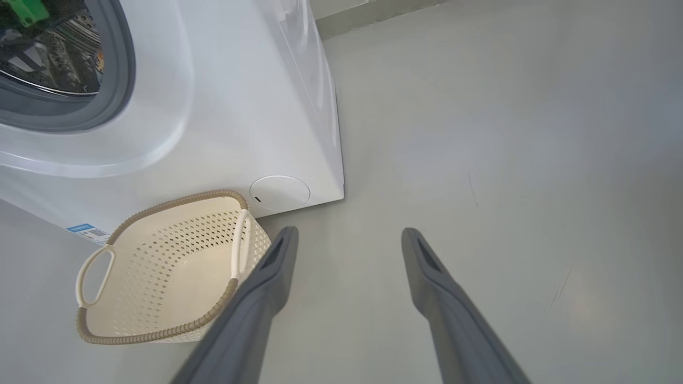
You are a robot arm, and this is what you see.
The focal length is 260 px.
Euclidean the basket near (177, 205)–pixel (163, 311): 20.4 centimetres
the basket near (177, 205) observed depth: 44.9 centimetres
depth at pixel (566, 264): 33.8 centimetres
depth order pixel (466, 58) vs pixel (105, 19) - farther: Pixel (466, 58)
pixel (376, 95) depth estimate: 67.2 centimetres
